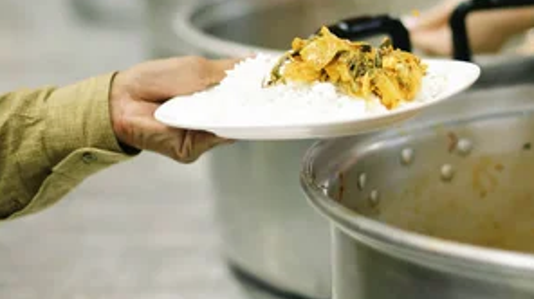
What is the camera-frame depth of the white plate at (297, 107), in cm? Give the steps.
Opposite edges: (171, 99), (449, 99)
True span parallel to the image plane: about 26.5 cm
Span in the image = 449 - 171 = 278 px
Focal length: about 990 px
Depth = focal length * true span / span in the image = 990 * 26.5 / 278 = 94.4 cm
